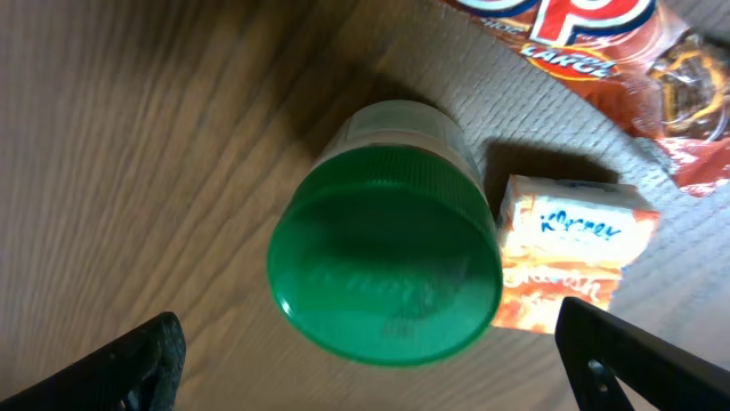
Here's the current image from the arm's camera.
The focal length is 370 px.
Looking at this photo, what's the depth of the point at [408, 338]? around 10.8 cm
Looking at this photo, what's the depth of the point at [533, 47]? around 13.1 cm
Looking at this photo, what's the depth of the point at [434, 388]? around 24.4 cm
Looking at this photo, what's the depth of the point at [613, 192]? around 14.5 cm
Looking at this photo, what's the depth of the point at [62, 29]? around 16.9 cm
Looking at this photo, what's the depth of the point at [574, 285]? around 15.5 cm
